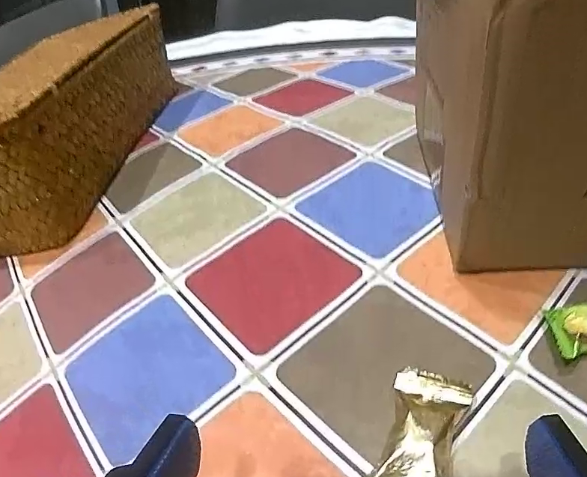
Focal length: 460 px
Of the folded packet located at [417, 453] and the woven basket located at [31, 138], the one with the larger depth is the woven basket.
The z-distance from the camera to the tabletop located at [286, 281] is 218 mm.
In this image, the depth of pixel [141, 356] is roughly 196 mm.
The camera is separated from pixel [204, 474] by 150 mm.
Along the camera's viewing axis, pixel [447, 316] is 188 mm out.
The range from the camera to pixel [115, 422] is 171 mm.
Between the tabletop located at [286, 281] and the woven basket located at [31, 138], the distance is 171 mm.
